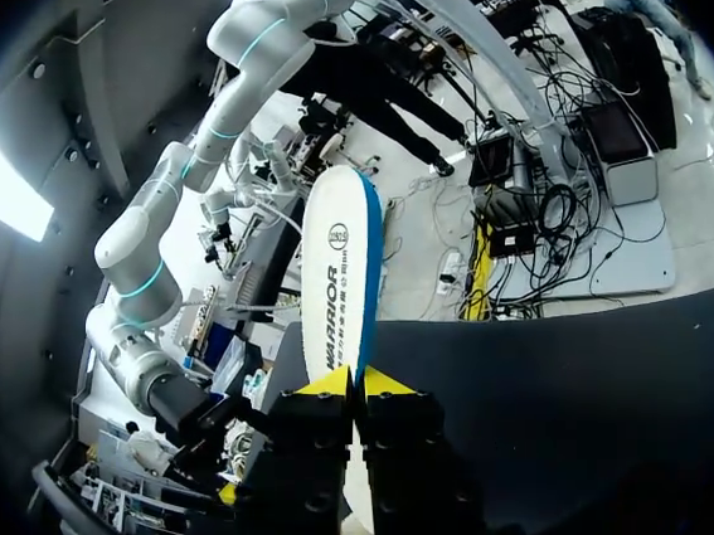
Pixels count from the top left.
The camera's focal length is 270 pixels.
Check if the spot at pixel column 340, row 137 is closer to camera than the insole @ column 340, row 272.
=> Nope.
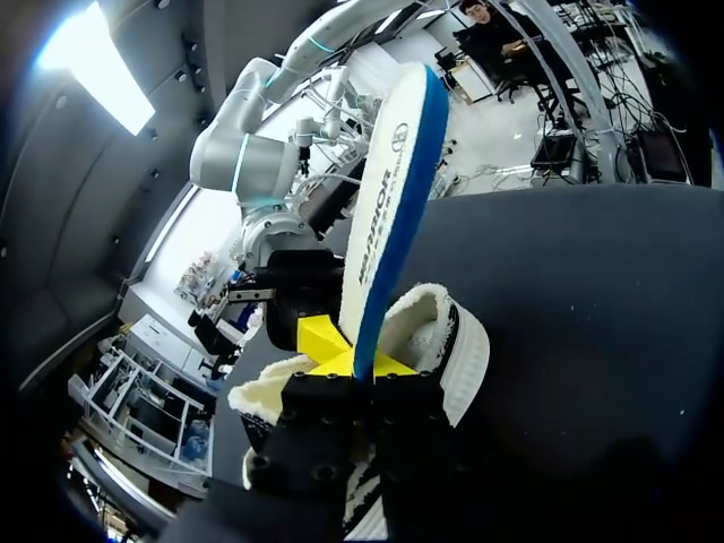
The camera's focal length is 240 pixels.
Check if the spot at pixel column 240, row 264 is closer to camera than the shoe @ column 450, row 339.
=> Nope.
